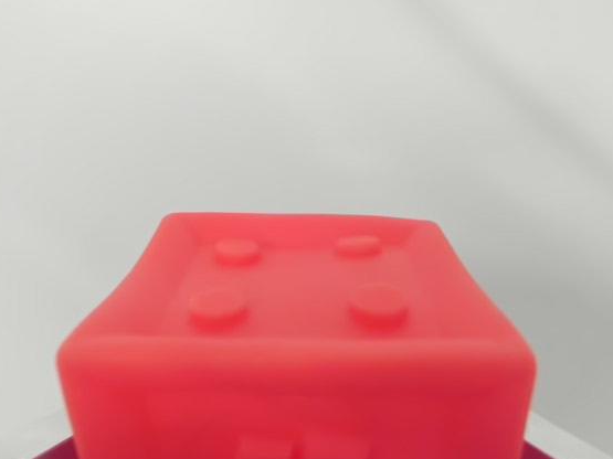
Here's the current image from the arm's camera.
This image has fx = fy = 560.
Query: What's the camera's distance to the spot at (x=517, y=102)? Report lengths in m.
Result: 0.226 m
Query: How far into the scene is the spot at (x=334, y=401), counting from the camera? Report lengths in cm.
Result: 6.7 cm
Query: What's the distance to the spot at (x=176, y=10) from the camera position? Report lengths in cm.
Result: 21.6 cm
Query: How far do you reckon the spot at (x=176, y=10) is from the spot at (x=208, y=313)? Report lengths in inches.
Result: 7.0 in
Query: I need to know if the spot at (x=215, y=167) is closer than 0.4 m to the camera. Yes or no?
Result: yes
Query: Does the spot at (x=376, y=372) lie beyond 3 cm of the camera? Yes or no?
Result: yes
